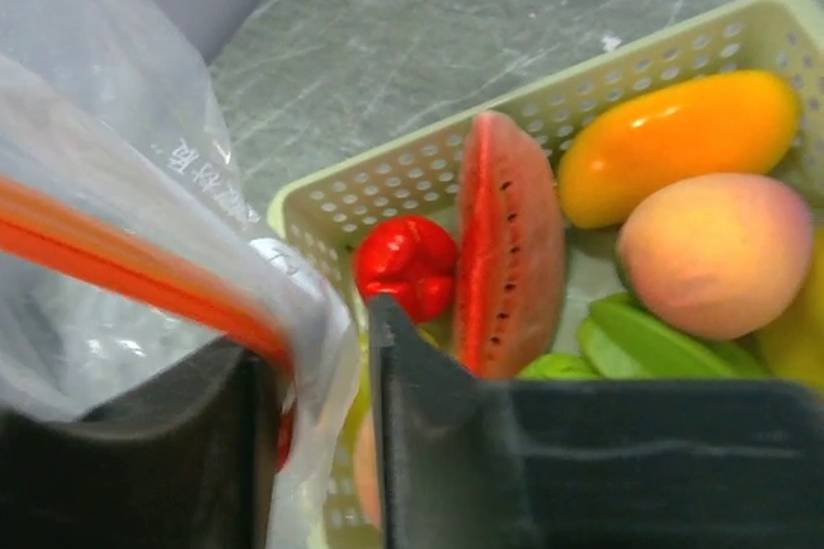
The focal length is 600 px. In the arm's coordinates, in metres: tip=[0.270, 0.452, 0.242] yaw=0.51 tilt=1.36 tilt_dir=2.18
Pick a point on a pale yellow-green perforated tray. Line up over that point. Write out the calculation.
Pale yellow-green perforated tray: pixel (771, 30)
Spot straight below the gripper: (521, 417)
Error right in the picture ~ 0.154 m
Error up in the picture ~ 0.161 m
Picture right, in the arm's axes = (cos(yaw), sin(yaw)) = (cos(0.51), sin(0.51)) = (0.873, 0.488)
Picture up, in the arm's axes = (-sin(yaw), cos(yaw)) = (-0.488, 0.873)
Move = error right * picture right + error up * picture up = 0.154 * (0.873, 0.488) + 0.161 * (-0.488, 0.873) = (0.056, 0.216) m
Target = tip + move = (0.270, 0.452) + (0.056, 0.216) = (0.326, 0.668) m
Distance to move = sqrt(0.056**2 + 0.216**2) = 0.223 m
Already lined up (within 0.02 m)? 0.223 >= 0.02, so no
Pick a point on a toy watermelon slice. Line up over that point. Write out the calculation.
Toy watermelon slice: pixel (510, 278)
Spot straight below the gripper: (521, 417)
Error right in the picture ~ 0.013 m
Error up in the picture ~ 0.062 m
Picture right, in the arm's axes = (cos(yaw), sin(yaw)) = (cos(0.51), sin(0.51)) = (0.873, 0.488)
Picture up, in the arm's axes = (-sin(yaw), cos(yaw)) = (-0.488, 0.873)
Move = error right * picture right + error up * picture up = 0.013 * (0.873, 0.488) + 0.062 * (-0.488, 0.873) = (-0.019, 0.060) m
Target = tip + move = (0.270, 0.452) + (-0.019, 0.060) = (0.251, 0.512) m
Distance to move = sqrt((-0.019)**2 + 0.060**2) = 0.063 m
Already lined up (within 0.02 m)? 0.063 >= 0.02, so no
